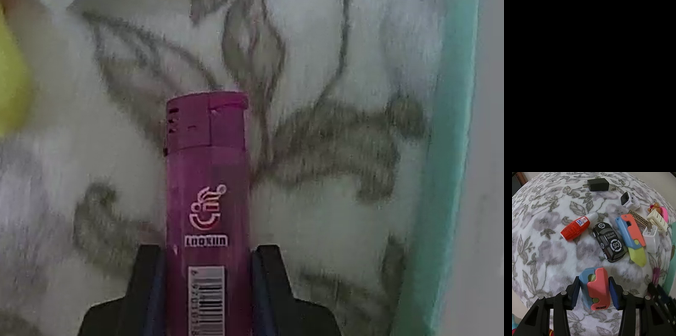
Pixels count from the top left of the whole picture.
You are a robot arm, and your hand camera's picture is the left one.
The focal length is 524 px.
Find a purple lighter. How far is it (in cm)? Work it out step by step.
Location: (206, 172)
Endpoints: (167, 259), (250, 258)
Size in pixels = √((250 - 167)² + (259 - 258)²) = 83 px
Real size ≈ 1.8 cm
Distance = focal length · real size / size in pixels = 524 · 1.8 / 83 = 11.4 cm
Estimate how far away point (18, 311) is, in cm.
12.4
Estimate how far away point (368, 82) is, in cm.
13.5
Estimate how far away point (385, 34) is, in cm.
13.8
